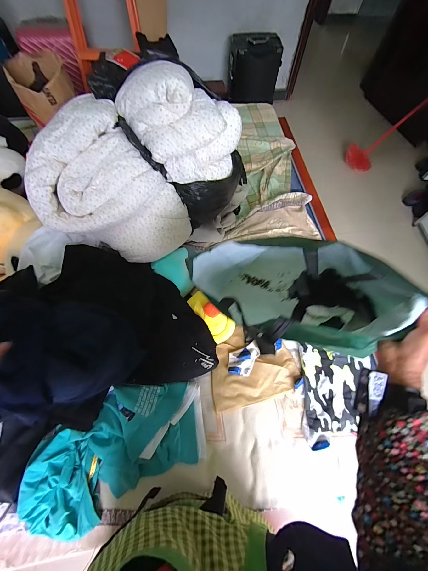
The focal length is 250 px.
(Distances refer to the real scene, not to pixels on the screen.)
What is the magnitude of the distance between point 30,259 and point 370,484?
0.840 m

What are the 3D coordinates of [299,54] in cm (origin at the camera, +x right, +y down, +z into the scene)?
(66.6, -180.7, 192.4)

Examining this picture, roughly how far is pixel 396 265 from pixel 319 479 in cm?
157.2

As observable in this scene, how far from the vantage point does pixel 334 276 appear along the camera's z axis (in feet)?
1.909

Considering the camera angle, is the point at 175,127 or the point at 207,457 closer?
the point at 175,127

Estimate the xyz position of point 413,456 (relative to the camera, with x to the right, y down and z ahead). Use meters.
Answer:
(0.250, 0.215, 0.308)

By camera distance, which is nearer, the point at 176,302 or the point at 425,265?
the point at 176,302

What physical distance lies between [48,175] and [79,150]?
0.317 feet

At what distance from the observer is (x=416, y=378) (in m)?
0.355

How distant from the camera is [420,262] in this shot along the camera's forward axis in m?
1.545

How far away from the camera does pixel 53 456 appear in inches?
23.00

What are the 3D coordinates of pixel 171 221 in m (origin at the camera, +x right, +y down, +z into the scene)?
(-0.122, -0.184, 0.705)

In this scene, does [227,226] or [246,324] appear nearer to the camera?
[246,324]

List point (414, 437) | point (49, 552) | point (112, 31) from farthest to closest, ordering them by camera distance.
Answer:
1. point (112, 31)
2. point (49, 552)
3. point (414, 437)

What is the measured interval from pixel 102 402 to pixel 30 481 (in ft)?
0.695

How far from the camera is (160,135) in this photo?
60.4cm

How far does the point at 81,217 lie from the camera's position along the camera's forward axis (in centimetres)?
62.9

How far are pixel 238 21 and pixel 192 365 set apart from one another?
2.401m

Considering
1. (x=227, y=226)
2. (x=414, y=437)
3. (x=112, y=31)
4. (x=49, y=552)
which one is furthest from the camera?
(x=112, y=31)

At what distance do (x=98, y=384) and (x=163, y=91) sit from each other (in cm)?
70.4

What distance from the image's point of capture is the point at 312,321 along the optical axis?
22.32 inches

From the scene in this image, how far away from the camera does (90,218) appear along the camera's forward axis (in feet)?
2.077

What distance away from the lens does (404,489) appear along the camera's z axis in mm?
289
